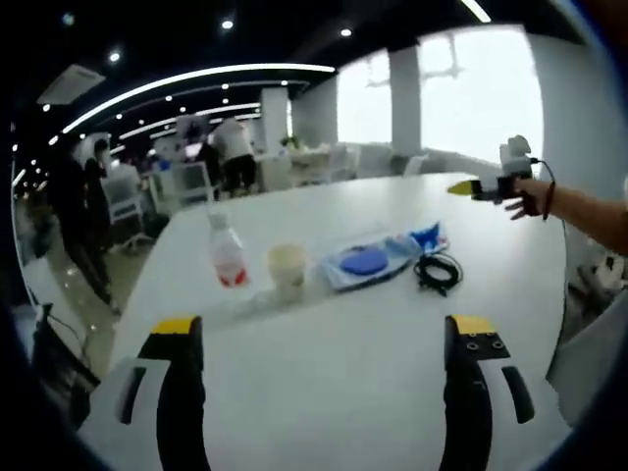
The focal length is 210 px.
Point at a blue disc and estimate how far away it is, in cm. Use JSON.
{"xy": [363, 262], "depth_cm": 43.5}
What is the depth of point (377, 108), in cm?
312.0
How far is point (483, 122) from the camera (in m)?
1.577
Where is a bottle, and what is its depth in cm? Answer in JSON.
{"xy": [226, 245], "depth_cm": 27.6}
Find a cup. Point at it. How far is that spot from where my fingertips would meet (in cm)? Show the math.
Where the fingertips would meet: at (318, 310), depth ≈ 12.4 cm
Cup: at (287, 257), depth ≈ 34.6 cm
Forward = object depth - fingertip depth = 34.6 - 12.4 = 22.2 cm
Right of the fingertips ≈ -5.7 cm
Down from the fingertips ≈ -0.5 cm
Straight-line distance = sqrt(forward^2 + right^2 + down^2) = sqrt(22.2^2 + (-5.7)^2 + (-0.5)^2) = 22.9 cm
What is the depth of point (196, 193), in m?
2.060
